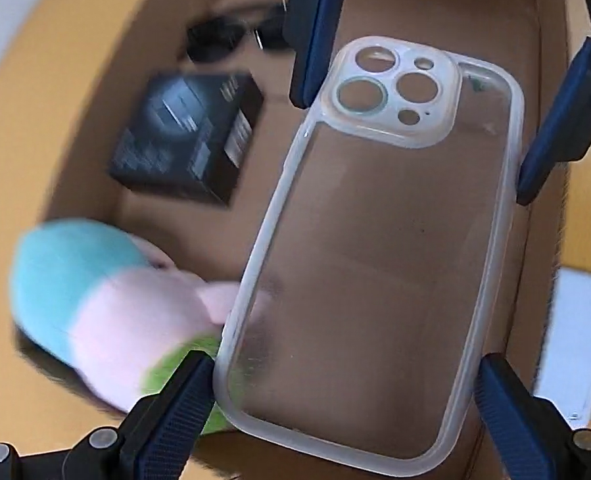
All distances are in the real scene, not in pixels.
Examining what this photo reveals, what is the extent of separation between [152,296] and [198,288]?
0.03 m

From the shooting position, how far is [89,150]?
0.33m

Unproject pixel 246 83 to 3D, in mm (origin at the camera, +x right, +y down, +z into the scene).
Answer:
(-41, -124, 302)

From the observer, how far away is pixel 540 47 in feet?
0.90

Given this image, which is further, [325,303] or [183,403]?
[325,303]

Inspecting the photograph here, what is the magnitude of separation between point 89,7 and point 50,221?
40.3 centimetres

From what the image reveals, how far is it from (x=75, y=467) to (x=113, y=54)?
36.0 cm

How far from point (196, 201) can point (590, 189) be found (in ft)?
1.05

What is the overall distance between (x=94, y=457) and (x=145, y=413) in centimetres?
1.9

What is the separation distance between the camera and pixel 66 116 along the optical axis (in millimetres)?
428

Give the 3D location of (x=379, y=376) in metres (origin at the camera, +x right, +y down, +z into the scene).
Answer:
(0.055, 0.092, 0.257)

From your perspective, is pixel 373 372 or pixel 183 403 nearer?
pixel 183 403

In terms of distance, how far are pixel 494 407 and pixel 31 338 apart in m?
0.32

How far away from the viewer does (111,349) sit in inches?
8.44

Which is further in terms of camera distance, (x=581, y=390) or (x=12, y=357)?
(x=12, y=357)

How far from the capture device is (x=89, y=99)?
1.029 ft

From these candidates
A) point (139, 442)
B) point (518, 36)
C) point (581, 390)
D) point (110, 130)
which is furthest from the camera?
point (110, 130)

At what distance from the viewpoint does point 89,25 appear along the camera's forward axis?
472 millimetres

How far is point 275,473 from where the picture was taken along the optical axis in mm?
216

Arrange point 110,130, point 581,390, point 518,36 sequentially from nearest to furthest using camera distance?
point 581,390, point 518,36, point 110,130

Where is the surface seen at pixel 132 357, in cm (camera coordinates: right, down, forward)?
(-9.5, 6.6, 21.2)

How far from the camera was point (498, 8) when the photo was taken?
300mm

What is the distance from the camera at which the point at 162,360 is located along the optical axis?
0.21m
